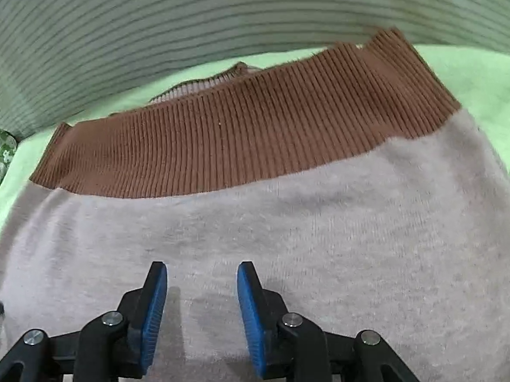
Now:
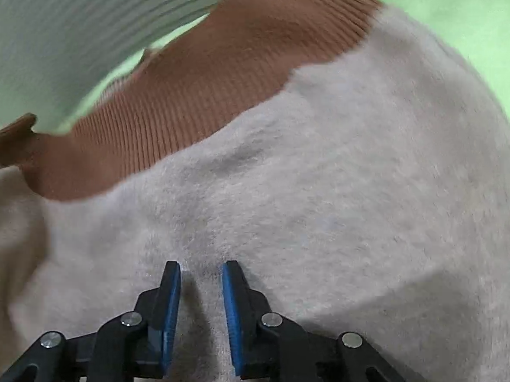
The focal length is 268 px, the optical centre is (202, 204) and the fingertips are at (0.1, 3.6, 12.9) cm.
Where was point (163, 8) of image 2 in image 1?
[257, 27]
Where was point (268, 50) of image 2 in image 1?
[362, 109]
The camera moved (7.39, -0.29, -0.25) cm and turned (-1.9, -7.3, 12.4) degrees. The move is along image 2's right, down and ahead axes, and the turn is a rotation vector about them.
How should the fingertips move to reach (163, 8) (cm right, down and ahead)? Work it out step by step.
Match in image 1: (257, 27)
Lens distortion: too large to triangulate
Depth by eye ≈ 18.7 cm
Right of the camera ≈ -3.4 cm
Down from the camera ≈ -17.3 cm
From the fingertips = (right, down, depth) - fingertips = (-3.4, -17.3, 18.7) - (0.1, 3.6, 12.9) = (-3.5, -20.9, 5.8) cm
Between the fingers? no
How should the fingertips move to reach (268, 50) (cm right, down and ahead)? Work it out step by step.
Match in image 1: (362, 109)
Lens distortion: too large to triangulate
Depth by eye ≈ 14.4 cm
Right of the camera ≈ 4.2 cm
Down from the camera ≈ -9.6 cm
From the fingertips = (right, down, depth) - fingertips = (4.2, -9.6, 14.4) - (0.1, 3.6, 12.9) = (4.1, -13.2, 1.5) cm
Between the fingers? no
